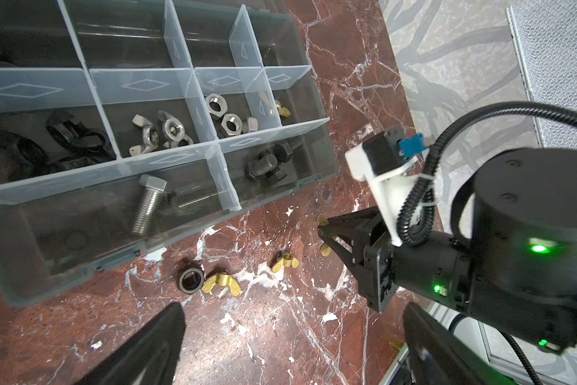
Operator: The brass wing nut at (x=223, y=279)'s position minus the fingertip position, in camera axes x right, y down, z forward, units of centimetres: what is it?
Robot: -7.6, 3.5, 13.5
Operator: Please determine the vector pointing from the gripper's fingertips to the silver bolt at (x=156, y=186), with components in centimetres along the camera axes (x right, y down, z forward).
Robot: -12.4, -5.6, 10.0
